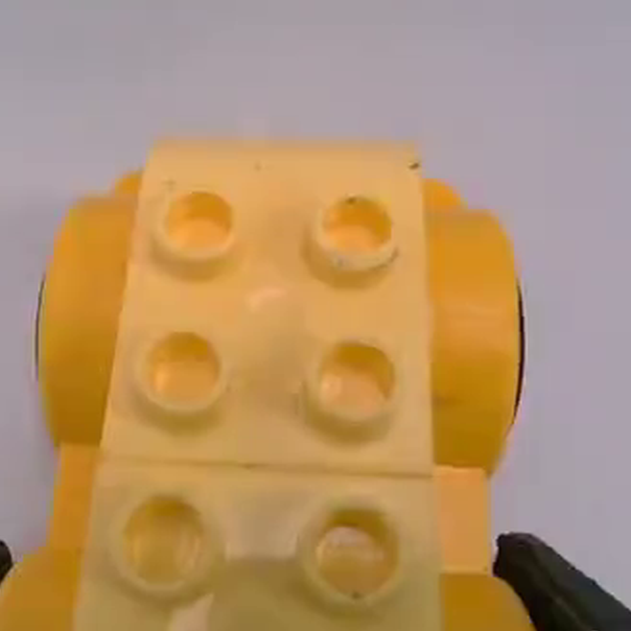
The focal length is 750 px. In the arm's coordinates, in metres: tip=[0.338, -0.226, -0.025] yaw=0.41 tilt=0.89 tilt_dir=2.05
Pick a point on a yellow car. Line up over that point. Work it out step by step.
Yellow car: at (269, 321)
Where the gripper would land: (258, 580)
Offset right in the picture ≈ 0.003 m
Offset up in the picture ≈ 0.023 m
Picture right, in the arm's axes = (cos(yaw), sin(yaw)) = (cos(0.41), sin(0.41)) = (0.917, 0.399)
Picture up, in the arm's axes = (-sin(yaw), cos(yaw)) = (-0.399, 0.917)
Move = offset right × picture right + offset up × picture up = 0.003 × (0.917, 0.399) + 0.023 × (-0.399, 0.917) = (-0.006, 0.022) m
Goal = tip + move = (0.338, -0.226) + (-0.006, 0.022) = (0.332, -0.204) m
Distance to move = √((-0.006)² + 0.022²) = 0.023 m
Already lined up (within 0.02 m)? 0.023 ≥ 0.02, so no
